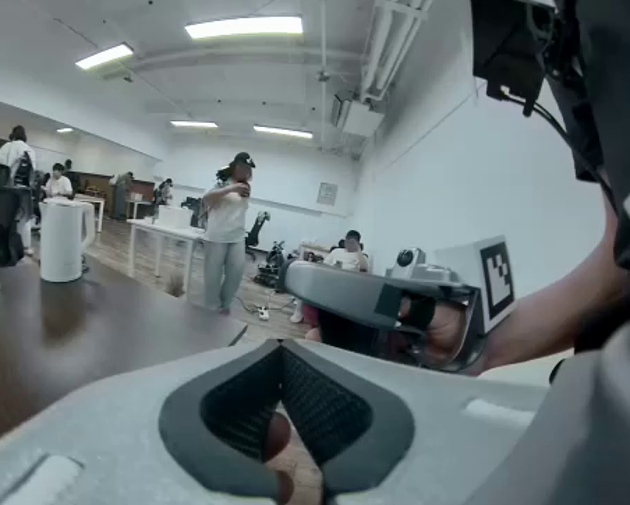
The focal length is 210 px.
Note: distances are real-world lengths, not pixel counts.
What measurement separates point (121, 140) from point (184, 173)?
6.081ft

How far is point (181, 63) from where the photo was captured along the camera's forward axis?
2350mm

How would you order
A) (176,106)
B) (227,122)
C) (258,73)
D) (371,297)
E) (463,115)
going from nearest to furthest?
(371,297)
(463,115)
(258,73)
(176,106)
(227,122)

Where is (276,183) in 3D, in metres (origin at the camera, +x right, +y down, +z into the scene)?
(-0.981, -1.813, 5.280)

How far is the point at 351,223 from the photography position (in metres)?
5.615

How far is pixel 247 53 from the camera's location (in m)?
2.382

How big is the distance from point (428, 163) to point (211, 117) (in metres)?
5.114

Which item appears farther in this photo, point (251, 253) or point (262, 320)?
point (251, 253)

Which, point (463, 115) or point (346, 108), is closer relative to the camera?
point (463, 115)

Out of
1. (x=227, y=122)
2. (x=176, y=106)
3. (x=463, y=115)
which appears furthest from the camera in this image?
(x=227, y=122)

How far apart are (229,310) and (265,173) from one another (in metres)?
4.103

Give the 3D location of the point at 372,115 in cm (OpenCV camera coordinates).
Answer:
(92.6, -204.3, 282.2)

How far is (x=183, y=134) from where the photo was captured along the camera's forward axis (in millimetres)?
4706

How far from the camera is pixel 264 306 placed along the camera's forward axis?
8.825 ft

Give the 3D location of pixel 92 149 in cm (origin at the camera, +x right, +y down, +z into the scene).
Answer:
(-513.2, -238.5, 299.1)

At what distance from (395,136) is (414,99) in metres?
0.739

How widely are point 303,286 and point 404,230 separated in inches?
97.02

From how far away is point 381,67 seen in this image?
180.3 cm

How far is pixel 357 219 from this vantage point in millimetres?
5085

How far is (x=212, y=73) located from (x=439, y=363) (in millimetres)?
4608

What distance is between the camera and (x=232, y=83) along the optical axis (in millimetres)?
3080

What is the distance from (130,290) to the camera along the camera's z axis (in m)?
0.550

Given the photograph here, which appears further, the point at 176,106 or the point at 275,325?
the point at 176,106
